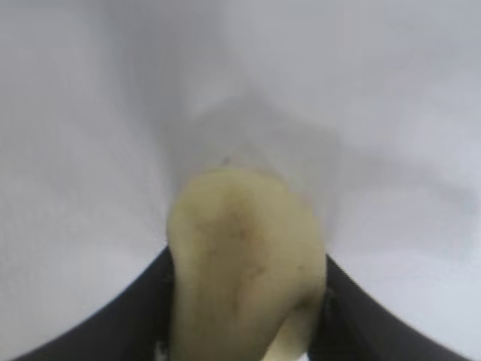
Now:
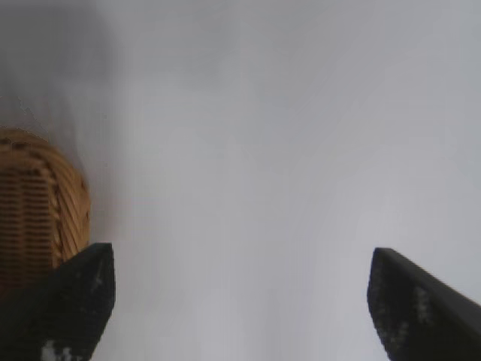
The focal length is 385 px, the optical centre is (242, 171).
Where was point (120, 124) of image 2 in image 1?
out of view
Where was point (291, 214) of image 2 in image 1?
[254, 133]
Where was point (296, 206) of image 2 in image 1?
[264, 110]
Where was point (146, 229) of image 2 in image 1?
out of view
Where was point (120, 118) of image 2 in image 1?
out of view
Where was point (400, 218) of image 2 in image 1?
out of view
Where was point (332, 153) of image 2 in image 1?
out of view
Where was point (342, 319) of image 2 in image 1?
out of view
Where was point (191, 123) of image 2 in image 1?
out of view
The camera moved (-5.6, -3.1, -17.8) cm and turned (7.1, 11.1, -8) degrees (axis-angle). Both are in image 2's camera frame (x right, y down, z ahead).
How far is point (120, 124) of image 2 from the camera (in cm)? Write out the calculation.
Same point in image 1: out of view, so can't triangulate
Estimated depth ≈ 29.6 cm
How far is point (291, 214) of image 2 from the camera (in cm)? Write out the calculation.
Same point in image 1: (254, 133)
Lens distortion: small
With the camera's turn undone = (254, 133) rotated by (-7.1, -11.1, 8) degrees = (181, 177)
Shift in x = 181 - 291 = -110 px
Pixels from centre = 181 - 242 = -61 px
Depth = (focal length * move right - pixels from centre * move ahead) / shift = (385 * (-5.6) - (-61) * (-17.8)) / (-110) = (-2156 - 1085.8) / (-110) = -3241.8 / (-110) = 29.5 cm
